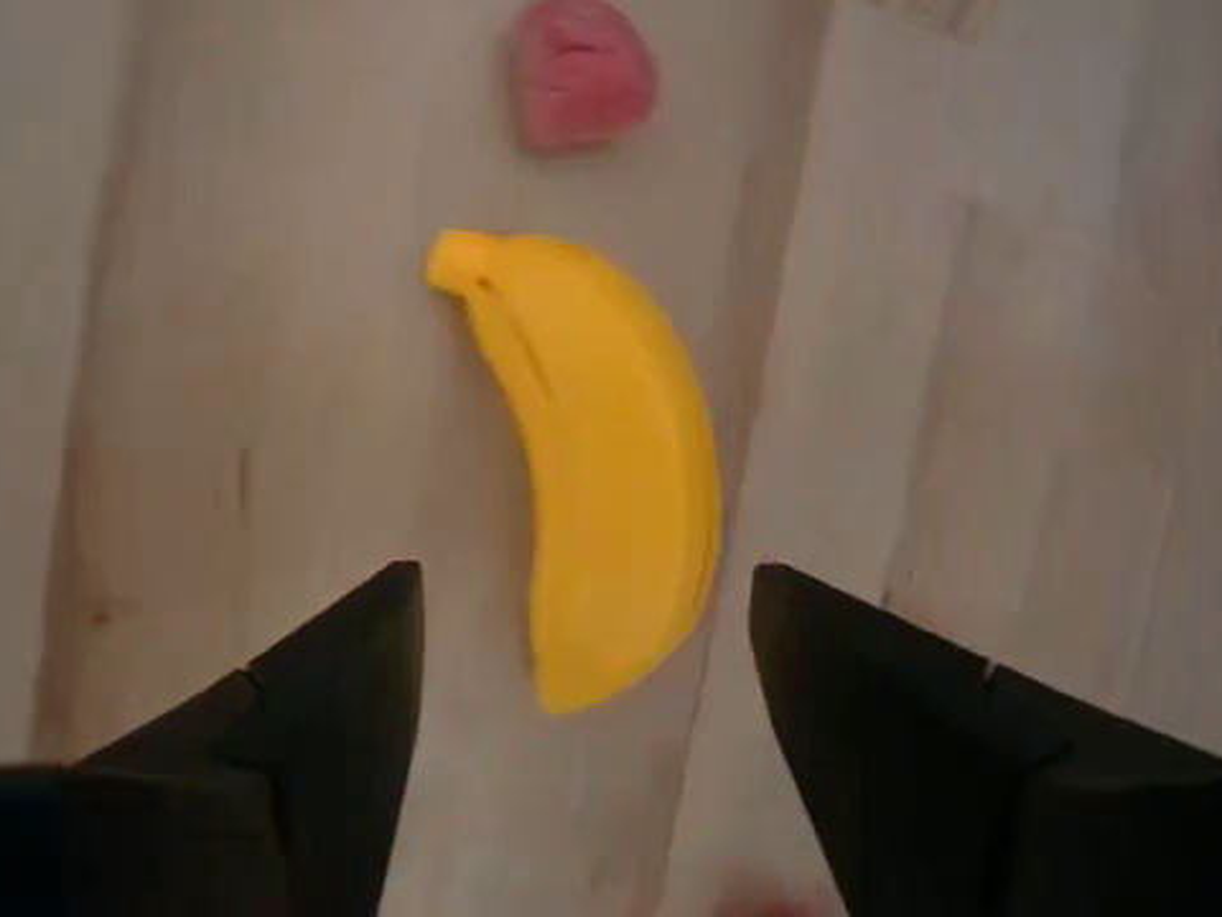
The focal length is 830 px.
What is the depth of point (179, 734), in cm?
6.3
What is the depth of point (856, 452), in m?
0.20
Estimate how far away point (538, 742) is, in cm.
18.3
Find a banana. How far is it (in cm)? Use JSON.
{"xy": [579, 345], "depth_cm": 14.8}
